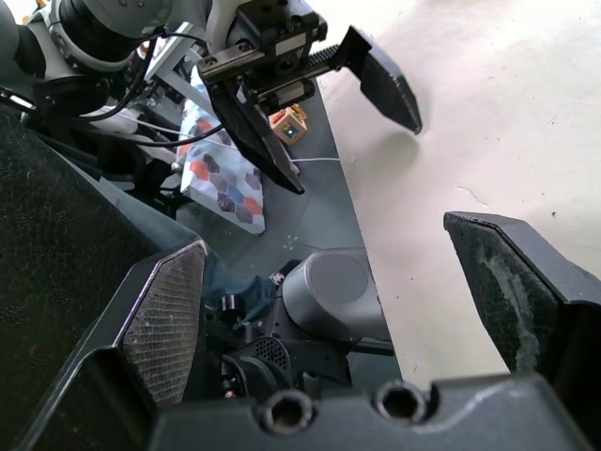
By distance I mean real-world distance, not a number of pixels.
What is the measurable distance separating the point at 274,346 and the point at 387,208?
175 mm

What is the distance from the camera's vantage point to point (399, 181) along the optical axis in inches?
7.94

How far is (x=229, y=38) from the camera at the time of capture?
0.203 m

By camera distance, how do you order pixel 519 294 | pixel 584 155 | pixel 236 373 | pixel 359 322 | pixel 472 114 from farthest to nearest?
pixel 359 322, pixel 236 373, pixel 472 114, pixel 584 155, pixel 519 294

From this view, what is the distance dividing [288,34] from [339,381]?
11.56 inches

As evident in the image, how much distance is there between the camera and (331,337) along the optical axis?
14.70 inches

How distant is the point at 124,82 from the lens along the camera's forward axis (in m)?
0.319

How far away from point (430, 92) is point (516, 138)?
0.209 ft

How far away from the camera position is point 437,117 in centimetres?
19.8

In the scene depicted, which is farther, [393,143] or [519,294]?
[393,143]

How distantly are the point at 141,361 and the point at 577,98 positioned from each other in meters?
0.191

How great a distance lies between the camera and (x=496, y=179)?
0.161 metres

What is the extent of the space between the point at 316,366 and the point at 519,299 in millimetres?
291

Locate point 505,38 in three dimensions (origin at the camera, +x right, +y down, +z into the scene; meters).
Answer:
(0.114, -0.102, 0.199)

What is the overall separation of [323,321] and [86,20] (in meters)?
0.310

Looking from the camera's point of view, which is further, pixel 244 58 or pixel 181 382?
pixel 244 58

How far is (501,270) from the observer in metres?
0.075

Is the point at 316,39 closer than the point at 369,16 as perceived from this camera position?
Yes

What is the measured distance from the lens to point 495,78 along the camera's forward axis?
189 millimetres

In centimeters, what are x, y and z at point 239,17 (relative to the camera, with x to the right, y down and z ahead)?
(-2.9, -10.9, 19.2)

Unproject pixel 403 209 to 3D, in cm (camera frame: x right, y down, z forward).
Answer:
(5.6, -0.9, 19.3)

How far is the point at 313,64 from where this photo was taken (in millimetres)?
220

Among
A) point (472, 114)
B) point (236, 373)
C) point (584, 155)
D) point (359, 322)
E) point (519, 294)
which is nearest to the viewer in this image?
point (519, 294)
